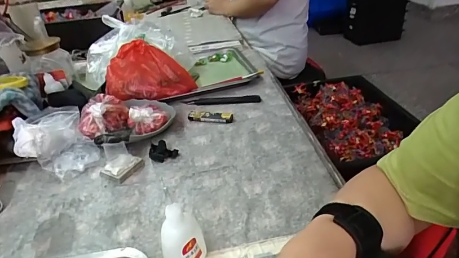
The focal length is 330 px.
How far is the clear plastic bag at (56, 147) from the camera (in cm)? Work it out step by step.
Opposite edges: (13, 149), (99, 149)
Actual size ≈ 13.3 cm
Size in pixels = 99 − 13 = 86 px
Depth = focal length × actual size / size in pixels = 330 × 13.3 / 86 = 51.0 cm
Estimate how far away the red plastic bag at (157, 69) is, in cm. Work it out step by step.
Opposite edges: (105, 85), (196, 84)
Actual size ≈ 17.3 cm
Size in pixels = √((196 − 105)² + (85 − 84)²) = 91 px
Depth = focal length × actual size / size in pixels = 330 × 17.3 / 91 = 62.7 cm
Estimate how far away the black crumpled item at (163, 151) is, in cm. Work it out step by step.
Opposite edges: (148, 151), (178, 151)
Actual size ≈ 4.6 cm
Size in pixels = 178 − 148 = 30 px
Depth = focal length × actual size / size in pixels = 330 × 4.6 / 30 = 50.6 cm
